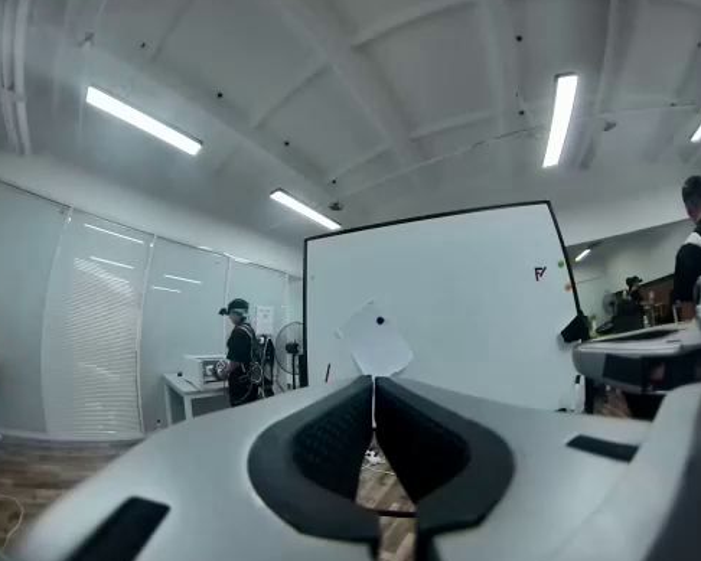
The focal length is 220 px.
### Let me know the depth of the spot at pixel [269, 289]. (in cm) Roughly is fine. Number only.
395

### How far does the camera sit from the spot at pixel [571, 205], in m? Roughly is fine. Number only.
2.63

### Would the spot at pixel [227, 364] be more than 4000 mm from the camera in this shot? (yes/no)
No.

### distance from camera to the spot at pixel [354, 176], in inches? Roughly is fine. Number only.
147

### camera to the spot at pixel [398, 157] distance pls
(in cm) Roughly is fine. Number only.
307

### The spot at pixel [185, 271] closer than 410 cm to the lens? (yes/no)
Yes.

